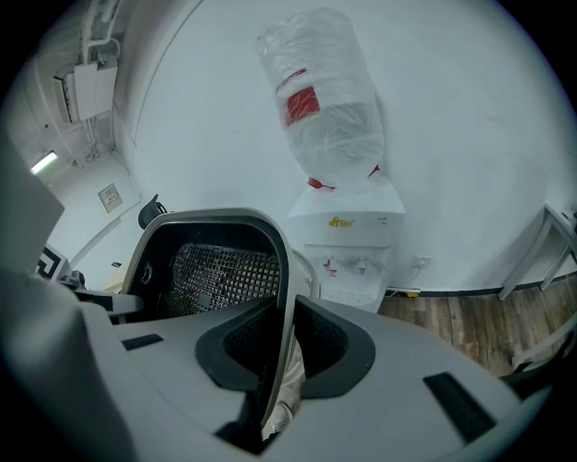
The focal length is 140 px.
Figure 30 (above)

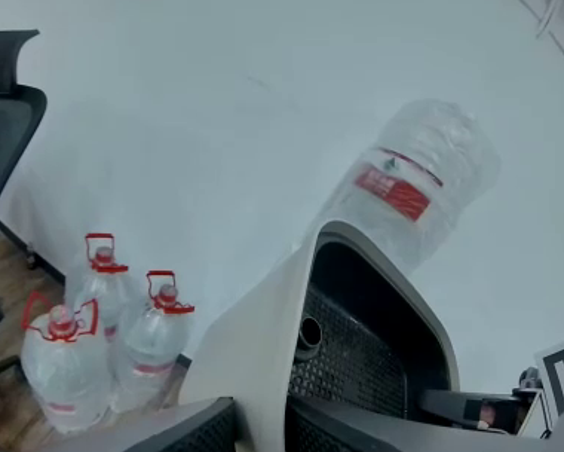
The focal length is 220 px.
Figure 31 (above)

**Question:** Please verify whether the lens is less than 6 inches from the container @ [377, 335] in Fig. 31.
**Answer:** no

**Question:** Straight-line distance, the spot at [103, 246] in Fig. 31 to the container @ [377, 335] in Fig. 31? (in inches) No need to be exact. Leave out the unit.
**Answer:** 34

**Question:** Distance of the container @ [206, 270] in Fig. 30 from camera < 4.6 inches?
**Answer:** no

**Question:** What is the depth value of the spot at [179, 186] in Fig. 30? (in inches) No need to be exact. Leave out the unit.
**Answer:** 42

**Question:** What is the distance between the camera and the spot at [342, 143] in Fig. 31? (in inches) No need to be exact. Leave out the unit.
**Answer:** 25

